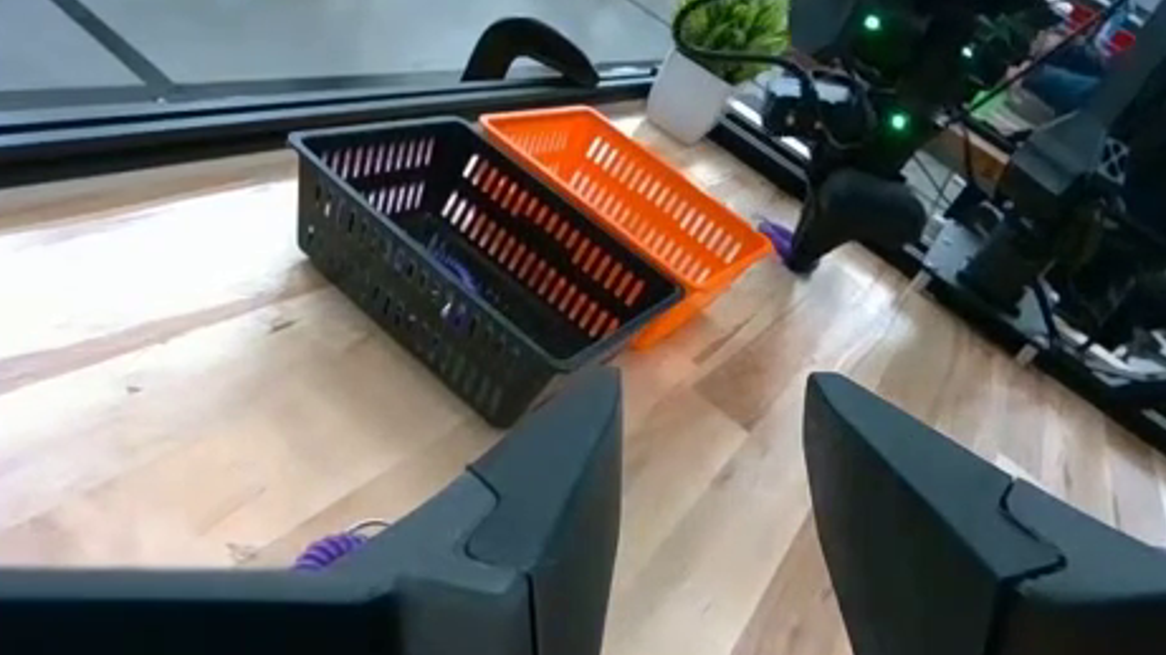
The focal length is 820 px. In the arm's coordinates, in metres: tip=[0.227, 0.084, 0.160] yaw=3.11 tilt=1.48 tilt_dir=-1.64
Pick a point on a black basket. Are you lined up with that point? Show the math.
Black basket: pixel (489, 233)
Going straight down, the gripper lands: below the image
Error right in the image ≈ -0.042 m
Error up in the image ≈ 0.304 m
Image right, in the arm's axes = (cos(yaw), sin(yaw)) = (cos(3.11), sin(3.11)) = (-1.000, 0.032)
Image up, in the arm's axes = (-sin(yaw), cos(yaw)) = (-0.032, -1.000)
Move = error right · image right + error up · image up = -0.042 · (-1.000, 0.032) + 0.304 · (-0.032, -1.000) = (0.032, -0.305) m
Goal = tip + move = (0.227, 0.084) + (0.032, -0.305) = (0.259, -0.221) m
Distance to move = √(0.032² + (-0.305)²) = 0.307 m
Lined up (within 0.02 m)? 0.307 ≥ 0.02, so no
